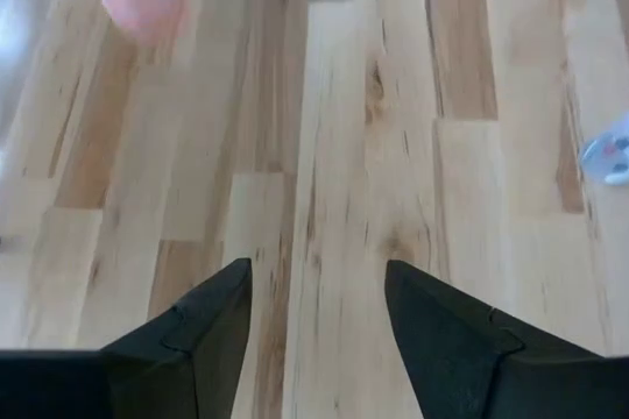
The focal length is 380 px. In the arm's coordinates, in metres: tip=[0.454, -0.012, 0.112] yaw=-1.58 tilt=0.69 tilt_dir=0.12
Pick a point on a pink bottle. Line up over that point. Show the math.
Pink bottle: pixel (153, 19)
Spot straight below the gripper: (332, 313)
Offset right in the picture: about -0.141 m
Offset up in the picture: about 0.238 m
Picture right, in the arm's axes = (cos(yaw), sin(yaw)) = (cos(-1.58), sin(-1.58)) = (-0.009, -1.000)
Picture up, in the arm's axes = (-sin(yaw), cos(yaw)) = (1.000, -0.009)
Move = offset right * picture right + offset up * picture up = -0.141 * (-0.009, -1.000) + 0.238 * (1.000, -0.009) = (0.239, 0.139) m
Target = tip + move = (0.454, -0.012) + (0.239, 0.139) = (0.693, 0.127) m
Length of the move = sqrt(0.239^2 + 0.139^2) = 0.276 m
Lined up before the move (within 0.02 m)? 0.276 >= 0.02, so no
